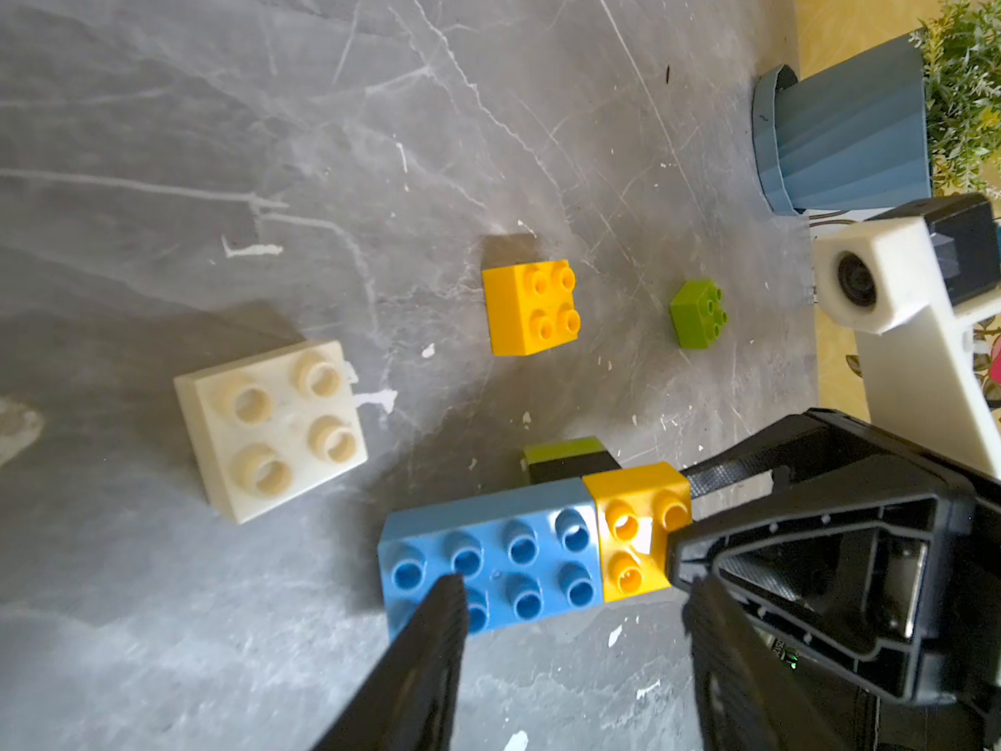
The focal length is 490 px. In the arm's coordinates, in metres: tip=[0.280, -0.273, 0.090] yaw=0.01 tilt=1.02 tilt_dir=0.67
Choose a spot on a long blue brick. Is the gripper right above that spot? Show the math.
Long blue brick: pixel (496, 559)
Going straight down, the gripper lands at: (410, 545)
Error right in the picture ≈ 0.019 m
Error up in the picture ≈ -0.006 m
Picture right, in the arm's axes = (cos(yaw), sin(yaw)) = (cos(0.01), sin(0.01)) = (1.000, 0.010)
Picture up, in the arm's axes = (-sin(yaw), cos(yaw)) = (-0.010, 1.000)
Move = error right × picture right + error up × picture up = 0.019 × (1.000, 0.010) + (-0.006) × (-0.010, 1.000) = (0.019, -0.006) m
Goal = tip + move = (0.280, -0.273) + (0.019, -0.006) = (0.299, -0.279) m
Distance to move = √(0.019² + (-0.006)²) = 0.01992 m
Lined up (within 0.02 m)? 0.01992 < 0.02, so yes
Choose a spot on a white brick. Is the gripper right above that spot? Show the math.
White brick: pixel (270, 432)
Going straight down, the gripper lands at: (410, 545)
Error right in the picture ≈ -0.031 m
Error up in the picture ≈ 0.029 m
Picture right, in the arm's axes = (cos(yaw), sin(yaw)) = (cos(0.01), sin(0.01)) = (1.000, 0.010)
Picture up, in the arm's axes = (-sin(yaw), cos(yaw)) = (-0.010, 1.000)
Move = error right × picture right + error up × picture up = -0.031 × (1.000, 0.010) + 0.029 × (-0.010, 1.000) = (-0.031, 0.029) m
Goal = tip + move = (0.280, -0.273) + (-0.031, 0.029) = (0.249, -0.244) m
Distance to move = √((-0.031)² + 0.029²) = 0.042 m
Lined up (within 0.02 m)? 0.042 ≥ 0.02, so no
